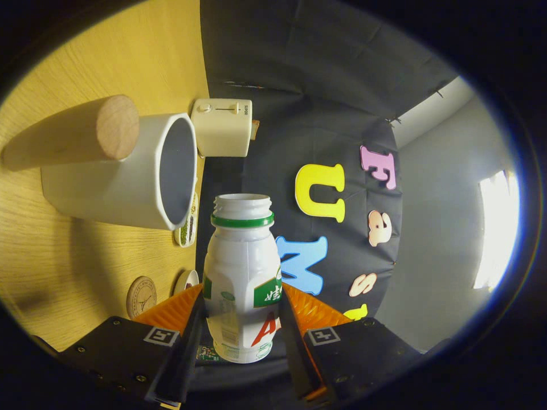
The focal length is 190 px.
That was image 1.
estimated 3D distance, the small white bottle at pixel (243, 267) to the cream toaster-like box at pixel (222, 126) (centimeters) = 48.1
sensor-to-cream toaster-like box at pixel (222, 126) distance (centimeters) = 46.2
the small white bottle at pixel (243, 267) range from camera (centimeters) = 9.8
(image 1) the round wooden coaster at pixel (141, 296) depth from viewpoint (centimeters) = 20.8
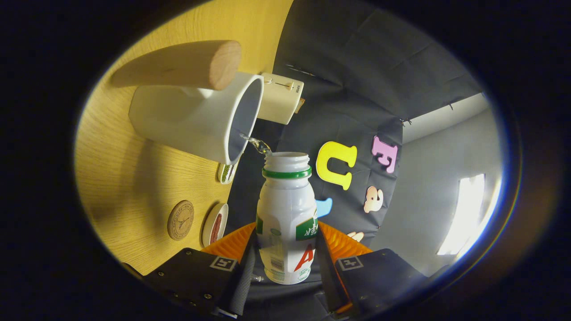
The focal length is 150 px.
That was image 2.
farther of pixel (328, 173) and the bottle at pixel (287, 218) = pixel (328, 173)
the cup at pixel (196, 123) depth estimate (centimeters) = 7.7
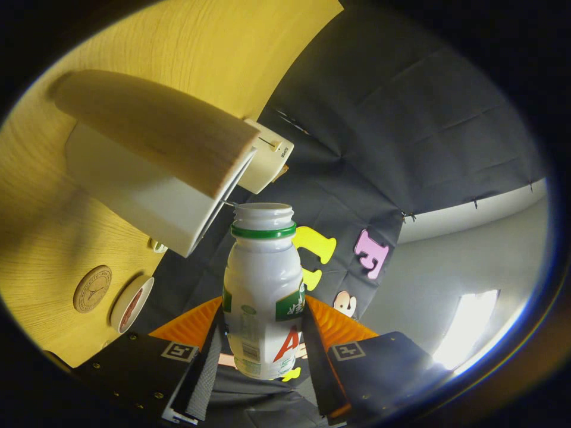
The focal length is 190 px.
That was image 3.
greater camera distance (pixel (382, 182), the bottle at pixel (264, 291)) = pixel (382, 182)
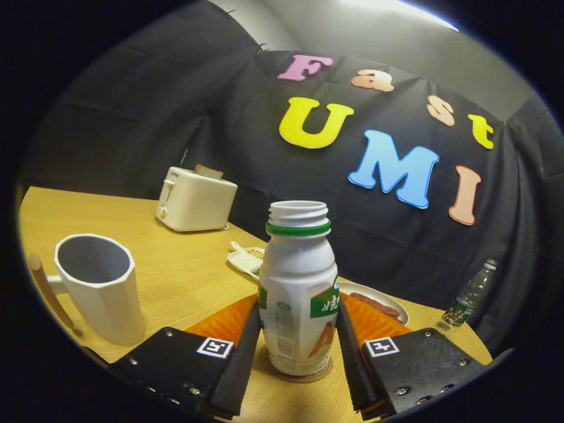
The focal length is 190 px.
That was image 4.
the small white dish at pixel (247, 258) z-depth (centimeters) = 42.8
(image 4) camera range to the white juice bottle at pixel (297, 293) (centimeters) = 9.6
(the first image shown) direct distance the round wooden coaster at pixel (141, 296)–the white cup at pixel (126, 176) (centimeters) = 26.3
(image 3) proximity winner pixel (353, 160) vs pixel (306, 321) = pixel (306, 321)
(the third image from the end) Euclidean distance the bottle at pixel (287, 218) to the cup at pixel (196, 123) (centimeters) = 9.9
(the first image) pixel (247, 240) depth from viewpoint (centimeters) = 10.1
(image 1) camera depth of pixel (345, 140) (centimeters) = 110.2
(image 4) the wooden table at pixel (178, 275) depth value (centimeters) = 29.0
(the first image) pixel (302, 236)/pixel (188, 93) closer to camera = pixel (188, 93)
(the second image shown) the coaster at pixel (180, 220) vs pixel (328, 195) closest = coaster at pixel (180, 220)
